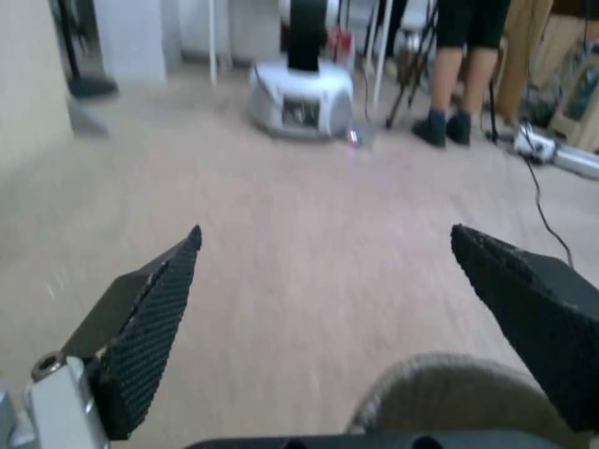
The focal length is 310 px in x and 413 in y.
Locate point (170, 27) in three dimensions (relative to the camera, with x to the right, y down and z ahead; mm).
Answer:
(-839, -977, 1987)

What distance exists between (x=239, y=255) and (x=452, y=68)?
1.320 metres

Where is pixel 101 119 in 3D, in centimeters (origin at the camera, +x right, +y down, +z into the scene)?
(-92.1, -37.2, 141.3)

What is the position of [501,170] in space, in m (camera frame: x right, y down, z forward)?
(0.996, -0.202, 1.478)

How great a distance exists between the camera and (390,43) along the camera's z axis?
2.434 meters

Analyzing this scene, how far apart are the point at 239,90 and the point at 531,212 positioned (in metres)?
1.681

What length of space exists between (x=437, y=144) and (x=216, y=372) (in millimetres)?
1494

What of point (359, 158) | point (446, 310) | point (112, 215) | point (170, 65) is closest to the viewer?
point (446, 310)

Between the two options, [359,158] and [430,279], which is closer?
[430,279]

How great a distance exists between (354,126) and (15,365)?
1.533 m

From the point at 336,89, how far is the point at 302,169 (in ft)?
1.254

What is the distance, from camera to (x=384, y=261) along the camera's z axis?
0.858 metres

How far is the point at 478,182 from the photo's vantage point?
1.335 m

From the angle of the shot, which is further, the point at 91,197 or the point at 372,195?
the point at 372,195

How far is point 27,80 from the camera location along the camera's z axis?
3.202 feet

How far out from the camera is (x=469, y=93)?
1601mm

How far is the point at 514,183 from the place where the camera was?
137.9 cm

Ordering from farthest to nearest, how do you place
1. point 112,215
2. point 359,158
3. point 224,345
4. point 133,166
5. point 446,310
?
point 359,158 → point 133,166 → point 112,215 → point 446,310 → point 224,345

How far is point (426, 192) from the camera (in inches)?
47.50

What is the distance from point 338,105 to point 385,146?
288mm

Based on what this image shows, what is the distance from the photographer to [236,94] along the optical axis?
1947mm

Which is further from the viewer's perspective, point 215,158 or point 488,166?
point 488,166

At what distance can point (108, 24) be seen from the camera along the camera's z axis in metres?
1.760
